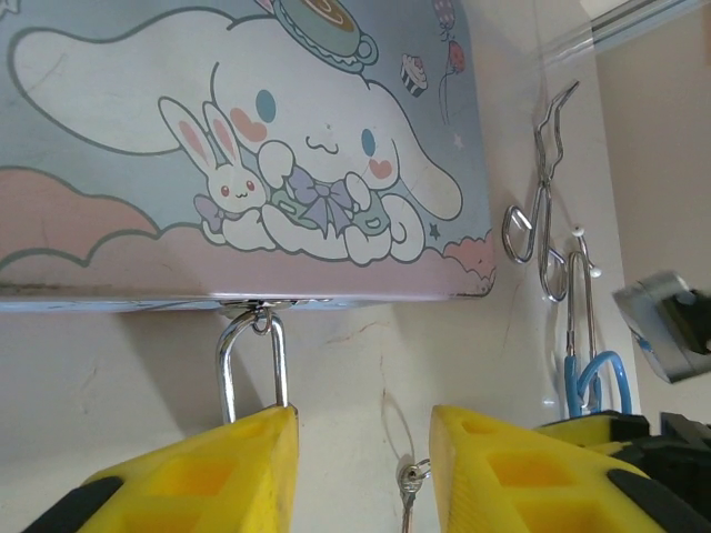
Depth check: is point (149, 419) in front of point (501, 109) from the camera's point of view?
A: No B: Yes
B: Yes

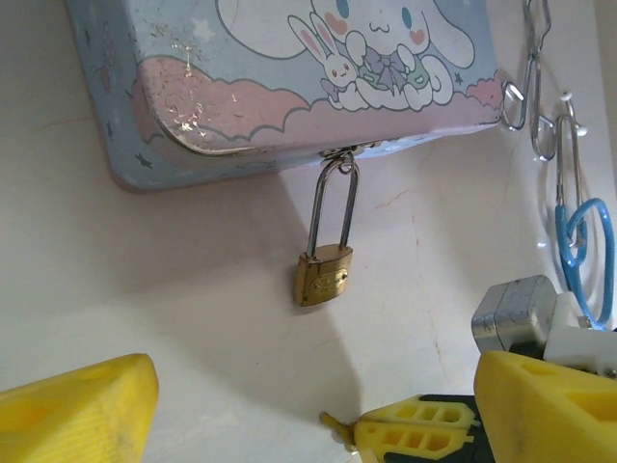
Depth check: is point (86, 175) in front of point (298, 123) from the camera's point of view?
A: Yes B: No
B: No

